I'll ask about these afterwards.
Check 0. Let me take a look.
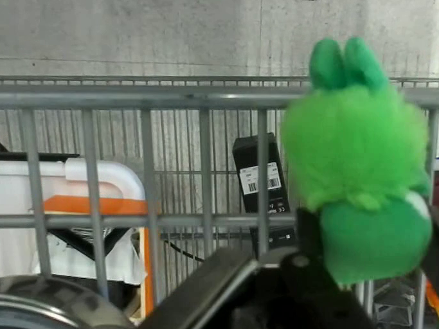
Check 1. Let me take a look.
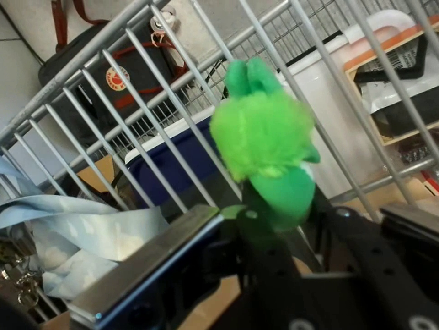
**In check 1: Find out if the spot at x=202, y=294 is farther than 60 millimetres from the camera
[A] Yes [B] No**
[A] Yes

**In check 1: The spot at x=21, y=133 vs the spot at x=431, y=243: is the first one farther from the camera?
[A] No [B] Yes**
[B] Yes

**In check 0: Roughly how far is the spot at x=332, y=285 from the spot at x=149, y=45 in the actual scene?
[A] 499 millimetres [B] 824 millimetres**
[B] 824 millimetres

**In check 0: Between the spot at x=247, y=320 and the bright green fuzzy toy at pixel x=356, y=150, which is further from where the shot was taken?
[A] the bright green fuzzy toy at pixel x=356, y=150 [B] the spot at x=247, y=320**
[A] the bright green fuzzy toy at pixel x=356, y=150

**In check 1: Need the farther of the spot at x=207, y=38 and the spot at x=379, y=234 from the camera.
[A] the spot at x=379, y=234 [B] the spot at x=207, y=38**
[B] the spot at x=207, y=38

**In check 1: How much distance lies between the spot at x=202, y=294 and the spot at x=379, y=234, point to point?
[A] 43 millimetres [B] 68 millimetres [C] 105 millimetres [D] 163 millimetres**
[B] 68 millimetres

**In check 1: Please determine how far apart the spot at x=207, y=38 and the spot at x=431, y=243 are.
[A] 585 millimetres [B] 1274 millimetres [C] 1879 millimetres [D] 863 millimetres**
[D] 863 millimetres

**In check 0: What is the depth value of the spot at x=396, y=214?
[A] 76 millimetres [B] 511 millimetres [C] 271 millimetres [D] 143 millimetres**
[D] 143 millimetres

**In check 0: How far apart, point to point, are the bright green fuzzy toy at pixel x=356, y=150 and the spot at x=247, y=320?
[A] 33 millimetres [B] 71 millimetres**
[B] 71 millimetres

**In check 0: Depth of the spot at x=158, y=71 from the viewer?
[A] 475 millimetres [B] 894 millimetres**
[B] 894 millimetres

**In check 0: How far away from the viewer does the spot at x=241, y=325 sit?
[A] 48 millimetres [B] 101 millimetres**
[B] 101 millimetres

